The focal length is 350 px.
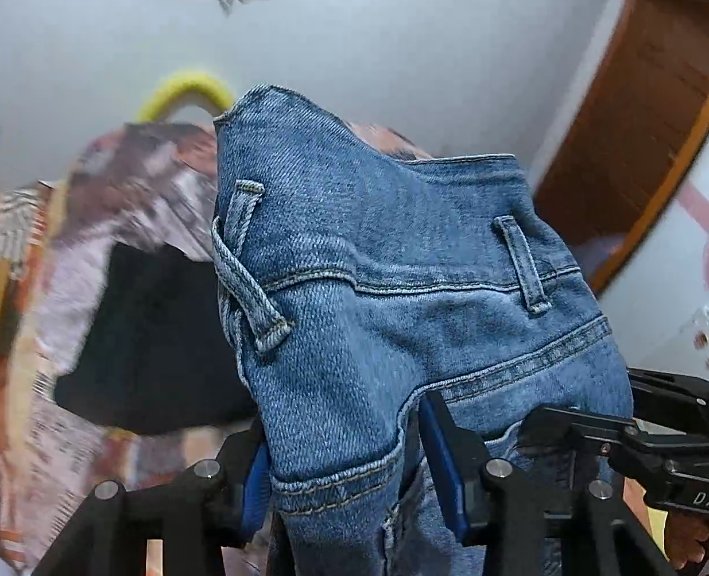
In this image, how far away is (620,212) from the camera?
62.05 inches

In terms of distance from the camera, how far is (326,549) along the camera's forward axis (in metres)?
0.09

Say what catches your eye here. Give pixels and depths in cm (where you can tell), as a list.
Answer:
- wooden door [651,115]
- black garment [157,344]: 36.3 cm

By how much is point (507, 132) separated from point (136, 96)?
6.390ft

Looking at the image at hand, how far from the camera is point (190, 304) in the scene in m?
0.42

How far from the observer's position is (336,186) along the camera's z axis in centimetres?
13.3

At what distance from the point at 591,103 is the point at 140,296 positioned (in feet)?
7.93

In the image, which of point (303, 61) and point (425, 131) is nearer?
point (303, 61)

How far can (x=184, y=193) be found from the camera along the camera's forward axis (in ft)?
1.62

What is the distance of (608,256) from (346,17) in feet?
5.51

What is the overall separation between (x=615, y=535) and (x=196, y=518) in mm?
94

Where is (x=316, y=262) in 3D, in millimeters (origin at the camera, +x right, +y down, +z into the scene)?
(-12, -8, 114)

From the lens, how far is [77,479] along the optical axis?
0.698 ft

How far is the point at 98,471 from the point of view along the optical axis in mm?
234

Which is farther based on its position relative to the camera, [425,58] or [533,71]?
[533,71]

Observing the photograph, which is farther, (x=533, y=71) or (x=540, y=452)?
(x=533, y=71)

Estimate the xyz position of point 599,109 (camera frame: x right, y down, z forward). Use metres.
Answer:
(1.473, -1.113, 1.563)

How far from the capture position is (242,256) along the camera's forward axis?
4.40 inches
